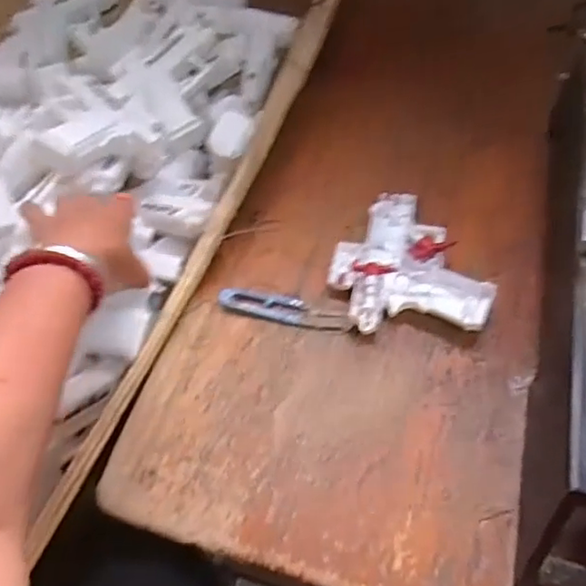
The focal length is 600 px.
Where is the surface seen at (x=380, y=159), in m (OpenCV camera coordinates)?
(0.090, -0.138, 0.616)

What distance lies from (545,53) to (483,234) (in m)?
0.235

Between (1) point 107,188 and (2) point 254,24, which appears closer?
(1) point 107,188

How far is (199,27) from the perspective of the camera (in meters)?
0.676

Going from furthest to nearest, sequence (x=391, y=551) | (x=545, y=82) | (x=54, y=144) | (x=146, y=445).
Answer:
1. (x=545, y=82)
2. (x=54, y=144)
3. (x=146, y=445)
4. (x=391, y=551)

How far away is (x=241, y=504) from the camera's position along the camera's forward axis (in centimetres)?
40.8

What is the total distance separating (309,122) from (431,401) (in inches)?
13.05

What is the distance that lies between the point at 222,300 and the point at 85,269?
13.4 cm

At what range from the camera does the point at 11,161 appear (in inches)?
23.64

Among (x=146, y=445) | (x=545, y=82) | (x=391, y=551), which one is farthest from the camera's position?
(x=545, y=82)

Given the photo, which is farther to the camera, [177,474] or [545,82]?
[545,82]

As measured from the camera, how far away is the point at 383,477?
1.370ft

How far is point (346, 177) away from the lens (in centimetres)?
59.9

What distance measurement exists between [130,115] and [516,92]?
398 millimetres

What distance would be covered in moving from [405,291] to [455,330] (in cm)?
5.2

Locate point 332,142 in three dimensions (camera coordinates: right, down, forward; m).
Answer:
(0.041, -0.156, 0.625)

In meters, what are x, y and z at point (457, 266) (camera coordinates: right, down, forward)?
(0.148, -0.024, 0.539)

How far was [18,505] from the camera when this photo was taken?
298 millimetres

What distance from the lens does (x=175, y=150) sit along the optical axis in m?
0.623

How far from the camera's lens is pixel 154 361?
0.473 metres

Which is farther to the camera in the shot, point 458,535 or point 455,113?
point 455,113

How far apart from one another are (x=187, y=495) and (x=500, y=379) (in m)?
0.247

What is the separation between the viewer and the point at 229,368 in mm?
467
